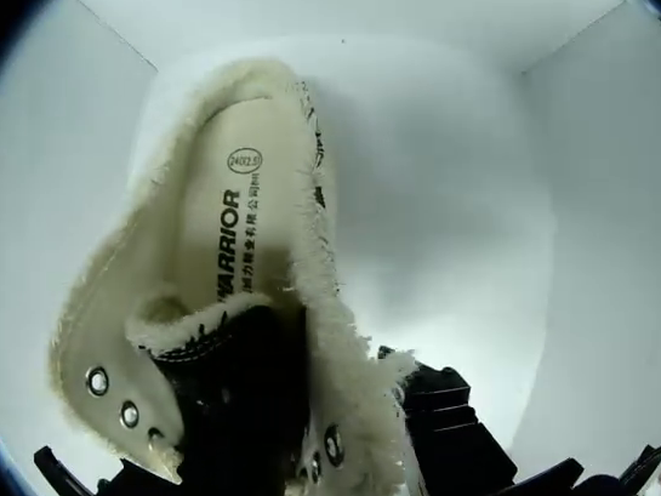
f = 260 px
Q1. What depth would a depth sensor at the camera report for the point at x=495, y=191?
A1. That's 124 millimeters.

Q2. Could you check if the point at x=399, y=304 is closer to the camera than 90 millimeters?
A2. Nope.

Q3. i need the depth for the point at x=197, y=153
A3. I'd say 112 millimeters.

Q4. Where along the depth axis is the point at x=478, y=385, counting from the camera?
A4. Its depth is about 128 millimeters.

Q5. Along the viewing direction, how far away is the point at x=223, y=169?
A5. About 111 millimeters.

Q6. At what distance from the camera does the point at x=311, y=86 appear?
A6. The camera is 122 millimeters from the point at x=311, y=86.

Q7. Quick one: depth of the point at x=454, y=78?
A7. 122 millimeters.

